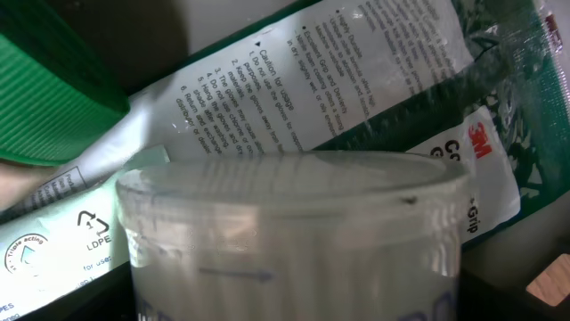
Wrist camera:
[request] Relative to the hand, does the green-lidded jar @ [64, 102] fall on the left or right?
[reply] Left.
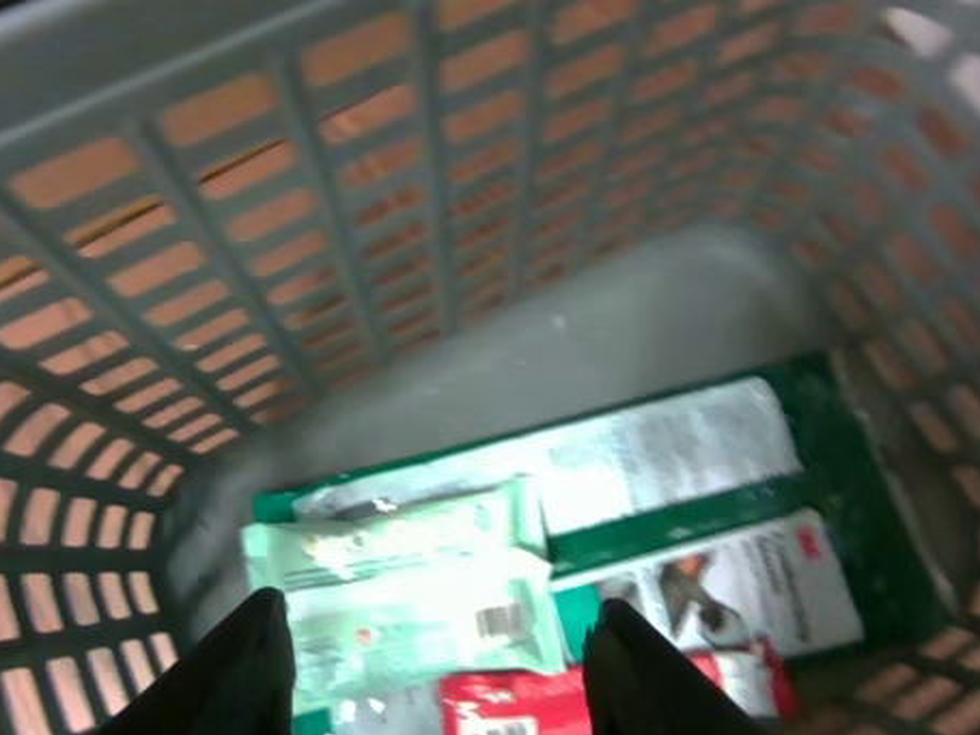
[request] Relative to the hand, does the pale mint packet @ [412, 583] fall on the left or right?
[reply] Left.
